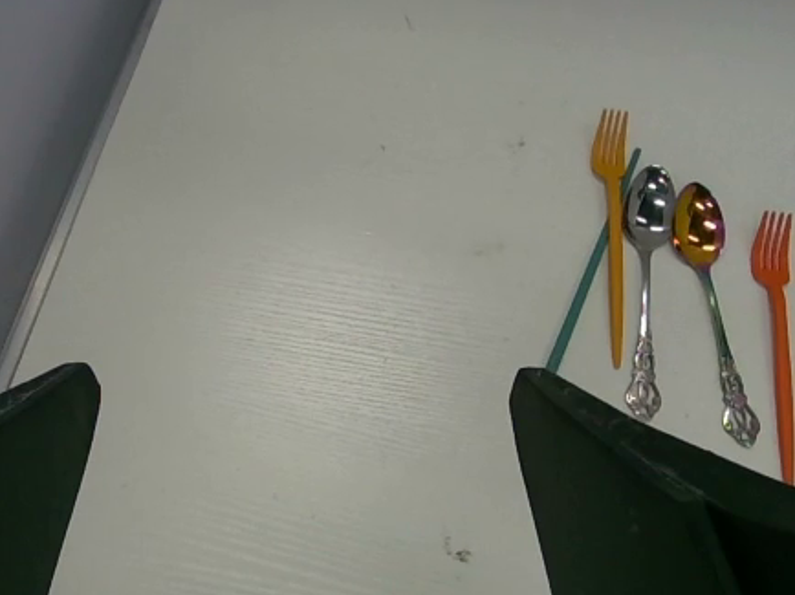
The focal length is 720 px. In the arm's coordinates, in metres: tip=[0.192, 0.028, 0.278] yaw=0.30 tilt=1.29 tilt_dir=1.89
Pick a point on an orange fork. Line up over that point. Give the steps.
Orange fork: at (770, 246)
Where the gripper would land: (337, 524)
Error right in the picture ≈ 0.274 m
Error up in the picture ≈ 0.169 m
Picture right, in the arm's axes = (cos(yaw), sin(yaw)) = (cos(0.30), sin(0.30)) = (0.955, 0.296)
Picture up, in the arm's axes = (-sin(yaw), cos(yaw)) = (-0.296, 0.955)
Move = error right · picture right + error up · picture up = 0.274 · (0.955, 0.296) + 0.169 · (-0.296, 0.955) = (0.212, 0.242) m
Goal = tip + move = (0.192, 0.028) + (0.212, 0.242) = (0.404, 0.270) m
Distance to move = √(0.212² + 0.242²) = 0.322 m
Lined up before the move (within 0.02 m)? 0.322 ≥ 0.02, so no
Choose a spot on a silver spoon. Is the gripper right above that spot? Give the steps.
Silver spoon: at (649, 215)
Where the gripper would land: (337, 524)
Error right in the picture ≈ 0.195 m
Error up in the picture ≈ 0.185 m
Picture right, in the arm's axes = (cos(yaw), sin(yaw)) = (cos(0.30), sin(0.30)) = (0.955, 0.296)
Picture up, in the arm's axes = (-sin(yaw), cos(yaw)) = (-0.296, 0.955)
Move = error right · picture right + error up · picture up = 0.195 · (0.955, 0.296) + 0.185 · (-0.296, 0.955) = (0.131, 0.234) m
Goal = tip + move = (0.192, 0.028) + (0.131, 0.234) = (0.323, 0.262) m
Distance to move = √(0.131² + 0.234²) = 0.268 m
Lined up (within 0.02 m)? 0.268 ≥ 0.02, so no
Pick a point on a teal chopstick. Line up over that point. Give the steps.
Teal chopstick: at (603, 237)
Where the gripper would land: (337, 524)
Error right in the picture ≈ 0.170 m
Error up in the picture ≈ 0.178 m
Picture right, in the arm's axes = (cos(yaw), sin(yaw)) = (cos(0.30), sin(0.30)) = (0.955, 0.296)
Picture up, in the arm's axes = (-sin(yaw), cos(yaw)) = (-0.296, 0.955)
Move = error right · picture right + error up · picture up = 0.170 · (0.955, 0.296) + 0.178 · (-0.296, 0.955) = (0.110, 0.220) m
Goal = tip + move = (0.192, 0.028) + (0.110, 0.220) = (0.302, 0.248) m
Distance to move = √(0.110² + 0.220²) = 0.246 m
Lined up before the move (within 0.02 m)? 0.246 ≥ 0.02, so no
